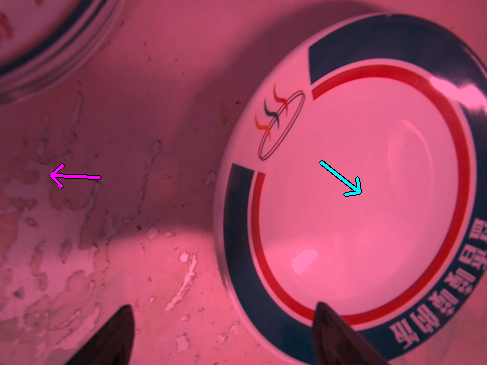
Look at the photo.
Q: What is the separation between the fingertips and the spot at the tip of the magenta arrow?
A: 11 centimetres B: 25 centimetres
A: A
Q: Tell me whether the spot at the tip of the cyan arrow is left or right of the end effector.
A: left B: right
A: B
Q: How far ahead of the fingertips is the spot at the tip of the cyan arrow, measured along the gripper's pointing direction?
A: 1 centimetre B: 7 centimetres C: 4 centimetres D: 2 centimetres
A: B
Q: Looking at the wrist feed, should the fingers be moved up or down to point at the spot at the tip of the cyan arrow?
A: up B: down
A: A
